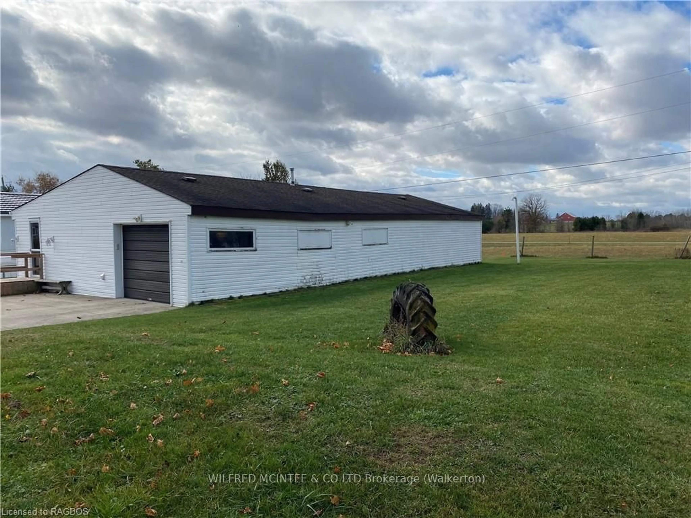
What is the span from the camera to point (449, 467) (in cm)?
299

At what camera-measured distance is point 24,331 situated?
790 centimetres

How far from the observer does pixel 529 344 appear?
6.64 m

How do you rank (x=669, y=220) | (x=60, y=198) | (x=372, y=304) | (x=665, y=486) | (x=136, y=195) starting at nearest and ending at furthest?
(x=665, y=486), (x=372, y=304), (x=136, y=195), (x=60, y=198), (x=669, y=220)

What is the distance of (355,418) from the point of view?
3.67 m

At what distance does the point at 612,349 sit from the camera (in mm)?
6293

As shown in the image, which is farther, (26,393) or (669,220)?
(669,220)

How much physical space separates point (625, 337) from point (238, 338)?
586 centimetres

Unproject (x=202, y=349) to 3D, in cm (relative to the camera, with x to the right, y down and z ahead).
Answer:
(-182, 115, 579)

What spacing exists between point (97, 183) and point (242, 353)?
465 inches

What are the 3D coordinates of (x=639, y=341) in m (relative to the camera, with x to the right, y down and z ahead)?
(4.30, 1.21, 6.67)

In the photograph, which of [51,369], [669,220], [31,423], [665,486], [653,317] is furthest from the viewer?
[669,220]

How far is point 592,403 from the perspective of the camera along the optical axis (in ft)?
13.4

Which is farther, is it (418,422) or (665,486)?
(418,422)

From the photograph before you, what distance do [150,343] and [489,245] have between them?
39.9 meters

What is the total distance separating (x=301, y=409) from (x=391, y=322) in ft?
11.3

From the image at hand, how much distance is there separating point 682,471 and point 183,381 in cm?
402

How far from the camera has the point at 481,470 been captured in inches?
116

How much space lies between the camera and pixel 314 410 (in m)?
3.80

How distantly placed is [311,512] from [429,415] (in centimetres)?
144

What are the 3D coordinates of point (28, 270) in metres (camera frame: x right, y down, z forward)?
(-10.85, 0.38, 15.63)

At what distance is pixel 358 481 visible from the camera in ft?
9.42

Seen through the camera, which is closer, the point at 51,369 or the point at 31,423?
the point at 31,423
